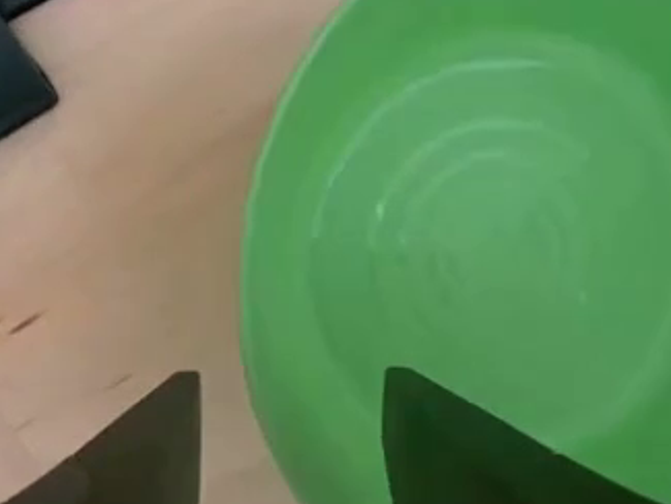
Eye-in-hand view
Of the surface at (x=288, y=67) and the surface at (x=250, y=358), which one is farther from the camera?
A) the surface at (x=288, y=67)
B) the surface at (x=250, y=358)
A) the surface at (x=288, y=67)
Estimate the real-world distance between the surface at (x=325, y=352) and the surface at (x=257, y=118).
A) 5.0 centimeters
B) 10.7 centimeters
A) 5.0 centimeters
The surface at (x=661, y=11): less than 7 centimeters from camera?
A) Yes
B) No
B) No
